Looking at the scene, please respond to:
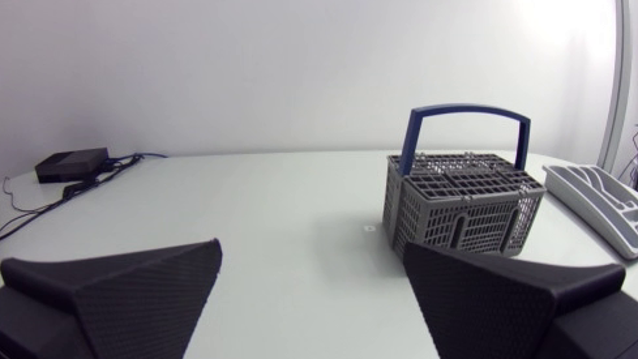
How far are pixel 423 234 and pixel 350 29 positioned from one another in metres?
0.574

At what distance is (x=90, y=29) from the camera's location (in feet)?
1.907

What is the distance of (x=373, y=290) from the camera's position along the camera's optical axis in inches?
13.79

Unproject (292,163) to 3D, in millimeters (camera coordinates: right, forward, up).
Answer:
(-64, 724, 38)

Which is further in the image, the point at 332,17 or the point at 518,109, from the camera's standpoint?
the point at 518,109

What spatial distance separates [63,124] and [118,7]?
0.425 meters

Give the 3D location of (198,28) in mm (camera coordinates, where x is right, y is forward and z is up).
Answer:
(-307, 644, 388)

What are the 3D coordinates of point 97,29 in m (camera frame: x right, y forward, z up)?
(-0.633, 0.587, 0.427)

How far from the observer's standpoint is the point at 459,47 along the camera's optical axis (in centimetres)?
73.0

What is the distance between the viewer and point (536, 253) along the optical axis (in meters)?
0.385

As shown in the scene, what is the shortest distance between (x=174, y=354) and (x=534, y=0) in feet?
3.853

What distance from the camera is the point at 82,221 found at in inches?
17.85

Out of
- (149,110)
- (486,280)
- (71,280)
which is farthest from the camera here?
(149,110)

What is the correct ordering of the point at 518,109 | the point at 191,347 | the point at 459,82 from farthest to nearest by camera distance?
the point at 518,109
the point at 459,82
the point at 191,347

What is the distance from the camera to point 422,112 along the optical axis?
0.339m

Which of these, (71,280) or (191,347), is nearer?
(71,280)

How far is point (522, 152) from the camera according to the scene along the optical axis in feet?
1.261

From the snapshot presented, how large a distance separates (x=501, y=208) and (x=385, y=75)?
20.57 inches

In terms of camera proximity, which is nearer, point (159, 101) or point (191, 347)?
point (191, 347)

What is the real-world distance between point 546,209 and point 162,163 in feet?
3.138

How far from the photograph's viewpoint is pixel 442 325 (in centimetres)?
7.6

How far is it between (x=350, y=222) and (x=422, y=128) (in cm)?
47.9

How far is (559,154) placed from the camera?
0.937 meters
